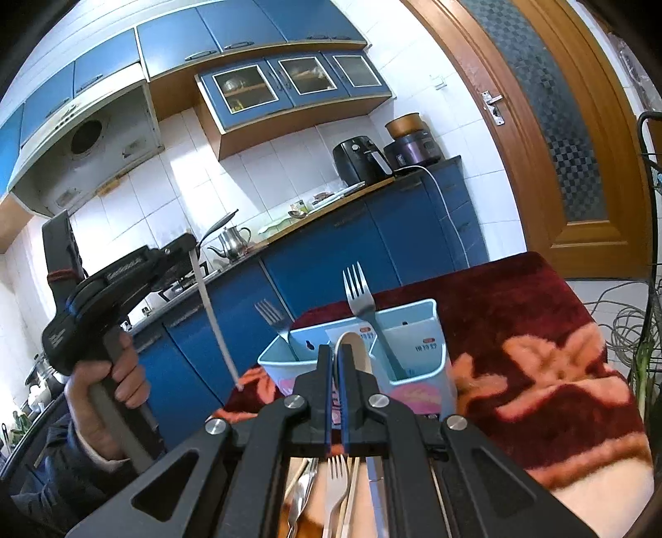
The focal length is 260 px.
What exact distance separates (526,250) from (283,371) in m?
1.51

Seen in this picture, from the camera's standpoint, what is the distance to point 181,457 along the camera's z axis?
50 millimetres

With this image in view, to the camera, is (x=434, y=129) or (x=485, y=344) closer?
(x=485, y=344)

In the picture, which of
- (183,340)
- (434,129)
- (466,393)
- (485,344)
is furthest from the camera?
(434,129)

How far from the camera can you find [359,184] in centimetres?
105.2

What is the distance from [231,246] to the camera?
1.12 m

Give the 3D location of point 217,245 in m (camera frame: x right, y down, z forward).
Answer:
(-0.556, -0.203, 1.140)

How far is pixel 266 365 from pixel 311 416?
19.1 cm

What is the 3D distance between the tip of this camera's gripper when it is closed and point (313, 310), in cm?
49.3

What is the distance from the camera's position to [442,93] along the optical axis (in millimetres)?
1001

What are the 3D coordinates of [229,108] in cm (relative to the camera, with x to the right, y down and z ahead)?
(-44.9, -78.3, 84.2)

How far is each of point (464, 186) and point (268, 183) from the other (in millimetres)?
1115

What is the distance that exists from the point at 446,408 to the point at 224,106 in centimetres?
124.6

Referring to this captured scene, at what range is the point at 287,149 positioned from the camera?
1.28 metres

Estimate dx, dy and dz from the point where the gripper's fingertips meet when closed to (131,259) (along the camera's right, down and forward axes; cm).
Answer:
(-14.2, -5.6, 0.8)

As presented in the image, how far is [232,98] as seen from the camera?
2.769 ft

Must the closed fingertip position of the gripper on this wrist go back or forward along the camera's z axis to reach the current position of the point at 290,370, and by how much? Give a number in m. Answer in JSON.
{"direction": "forward", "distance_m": 0.105}

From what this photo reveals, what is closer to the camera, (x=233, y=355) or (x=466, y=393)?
(x=466, y=393)

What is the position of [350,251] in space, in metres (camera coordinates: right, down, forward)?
(0.069, -0.132, 0.928)

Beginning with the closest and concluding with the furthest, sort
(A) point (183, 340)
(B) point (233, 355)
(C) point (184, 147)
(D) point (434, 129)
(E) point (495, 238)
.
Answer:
(A) point (183, 340) < (B) point (233, 355) < (C) point (184, 147) < (D) point (434, 129) < (E) point (495, 238)

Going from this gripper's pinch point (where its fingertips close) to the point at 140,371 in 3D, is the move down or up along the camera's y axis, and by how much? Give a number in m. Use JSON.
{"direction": "down", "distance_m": 0.033}

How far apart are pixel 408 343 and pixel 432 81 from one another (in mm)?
1499

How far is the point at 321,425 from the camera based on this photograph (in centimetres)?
7.3

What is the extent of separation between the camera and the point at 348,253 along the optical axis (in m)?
0.93

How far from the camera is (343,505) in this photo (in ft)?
0.52

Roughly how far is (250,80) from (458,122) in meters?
1.10

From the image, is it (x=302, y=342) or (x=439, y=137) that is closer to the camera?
(x=302, y=342)
